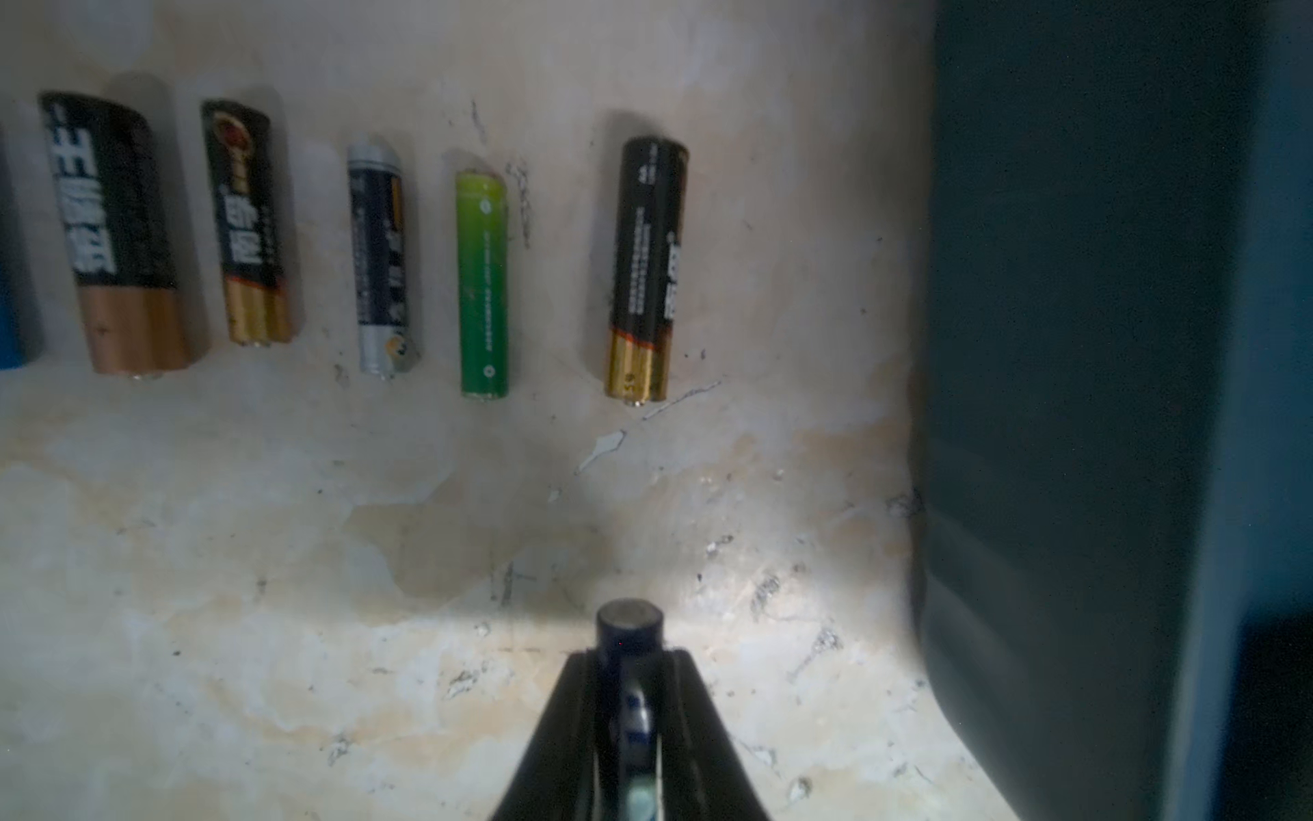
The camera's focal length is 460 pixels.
object width the black-and-gold battery @ x=647, y=261 = 13 mm
measured depth of the dark battery @ x=630, y=631 = 83 mm
